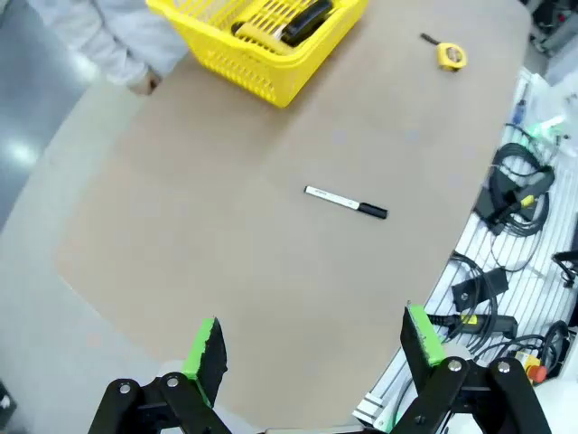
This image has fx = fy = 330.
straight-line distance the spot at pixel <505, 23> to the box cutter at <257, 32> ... 63 cm.
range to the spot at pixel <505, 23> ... 58 cm.
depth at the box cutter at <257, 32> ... 51 cm.
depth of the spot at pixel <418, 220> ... 51 cm.
